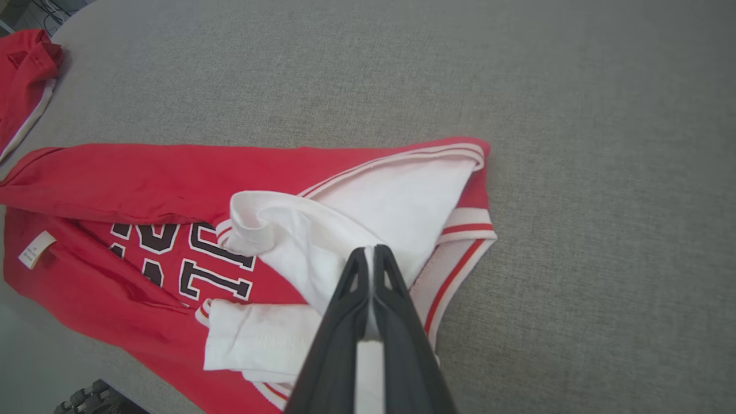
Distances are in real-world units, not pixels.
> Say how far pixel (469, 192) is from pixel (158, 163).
0.208 metres
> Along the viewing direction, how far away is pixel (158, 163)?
0.197 metres
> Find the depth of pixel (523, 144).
0.159 metres
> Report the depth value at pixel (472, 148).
0.136 metres
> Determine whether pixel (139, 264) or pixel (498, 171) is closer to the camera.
Pixel (498, 171)
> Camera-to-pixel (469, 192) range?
0.153 metres
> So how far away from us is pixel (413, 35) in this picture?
0.204 metres
